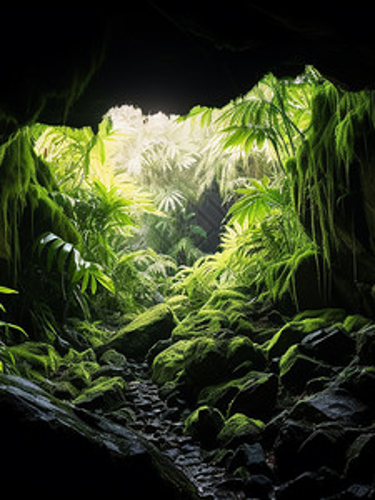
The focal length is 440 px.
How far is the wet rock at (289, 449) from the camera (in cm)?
244.3
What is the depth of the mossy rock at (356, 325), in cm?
376.4
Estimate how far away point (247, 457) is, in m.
2.505
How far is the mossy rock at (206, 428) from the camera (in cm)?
299.6
